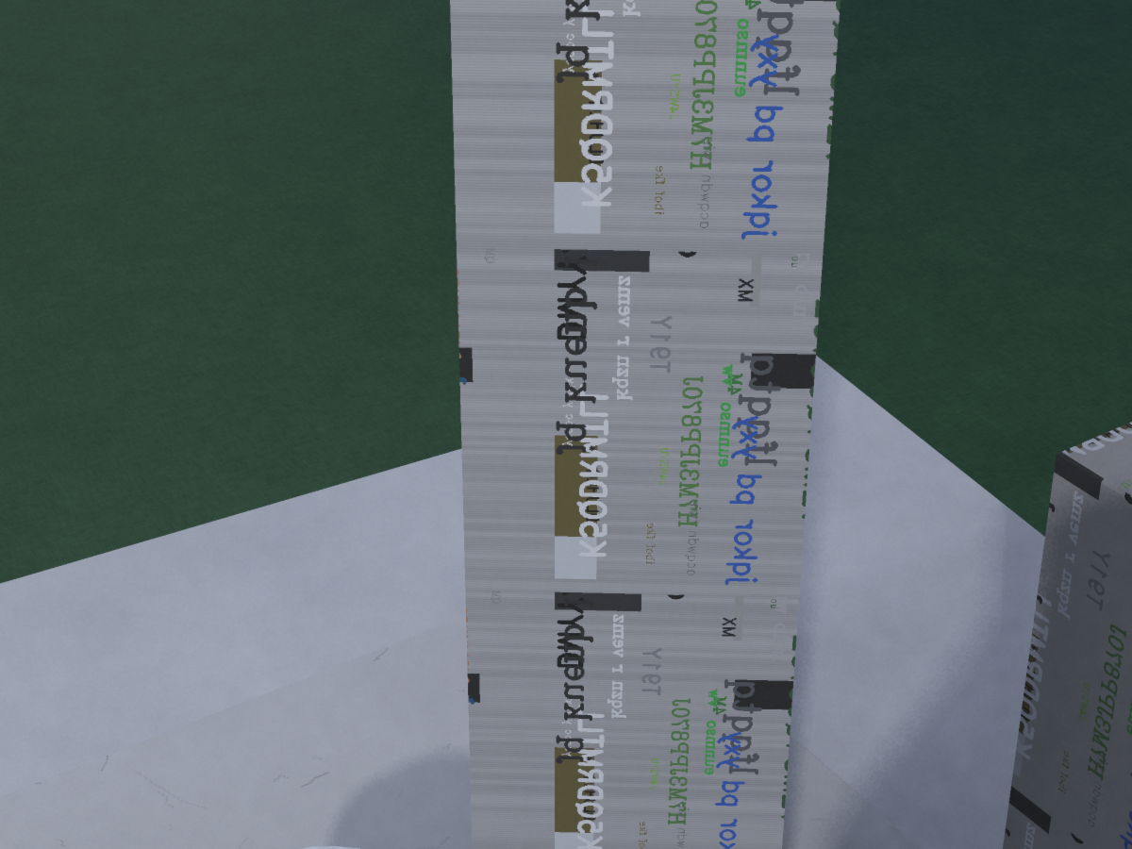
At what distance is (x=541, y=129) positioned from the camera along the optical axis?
0.309 m

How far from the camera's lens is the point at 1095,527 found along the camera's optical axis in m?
0.449

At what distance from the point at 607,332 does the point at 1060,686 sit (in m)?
0.187

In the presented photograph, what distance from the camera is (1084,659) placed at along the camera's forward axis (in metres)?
0.464

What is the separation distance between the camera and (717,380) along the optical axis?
32.9 cm

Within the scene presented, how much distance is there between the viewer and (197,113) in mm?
2806

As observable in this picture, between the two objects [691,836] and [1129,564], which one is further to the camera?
[1129,564]

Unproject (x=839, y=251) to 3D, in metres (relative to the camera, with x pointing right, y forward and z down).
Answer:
(0.294, 2.513, -0.186)

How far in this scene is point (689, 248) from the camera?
1.043 ft

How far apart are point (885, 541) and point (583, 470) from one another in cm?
38.1

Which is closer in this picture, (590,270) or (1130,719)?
(590,270)

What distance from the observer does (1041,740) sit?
0.484 meters

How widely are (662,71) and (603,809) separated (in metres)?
0.127

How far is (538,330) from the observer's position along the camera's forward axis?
0.326 meters

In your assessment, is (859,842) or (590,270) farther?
(859,842)

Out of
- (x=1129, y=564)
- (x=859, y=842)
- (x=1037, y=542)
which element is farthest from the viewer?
(x=1037, y=542)

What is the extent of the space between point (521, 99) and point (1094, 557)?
0.635 feet

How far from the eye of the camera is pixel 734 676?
35.7 cm

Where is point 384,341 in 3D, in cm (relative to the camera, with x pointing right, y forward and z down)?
(-18.3, 235.0, -8.4)

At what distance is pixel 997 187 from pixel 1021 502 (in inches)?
25.14

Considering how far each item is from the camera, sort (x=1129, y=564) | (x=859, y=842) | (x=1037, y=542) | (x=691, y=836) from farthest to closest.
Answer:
(x=1037, y=542) → (x=859, y=842) → (x=1129, y=564) → (x=691, y=836)

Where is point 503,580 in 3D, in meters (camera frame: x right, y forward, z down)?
(-0.009, 0.349, 0.023)

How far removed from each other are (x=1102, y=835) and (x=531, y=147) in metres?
0.235
